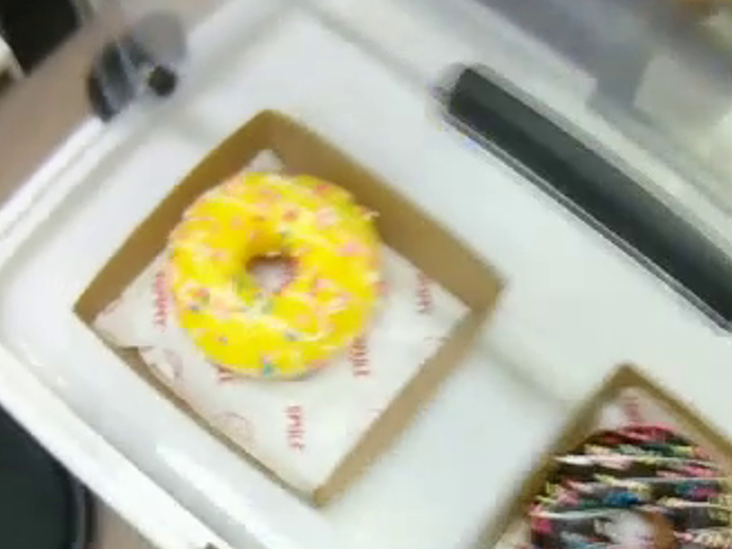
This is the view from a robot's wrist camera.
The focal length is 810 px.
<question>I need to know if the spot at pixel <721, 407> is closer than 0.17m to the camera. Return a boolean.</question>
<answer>False</answer>
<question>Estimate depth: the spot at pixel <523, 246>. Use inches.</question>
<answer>Roughly 15.2in from the viewpoint.</answer>
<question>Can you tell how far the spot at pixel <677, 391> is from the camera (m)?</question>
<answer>Around 0.361m.</answer>
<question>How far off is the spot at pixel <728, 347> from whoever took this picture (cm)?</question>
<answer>Somewhere near 37.1cm.</answer>
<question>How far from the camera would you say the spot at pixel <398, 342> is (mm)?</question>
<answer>363mm or so.</answer>
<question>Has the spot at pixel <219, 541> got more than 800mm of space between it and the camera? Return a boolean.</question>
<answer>False</answer>
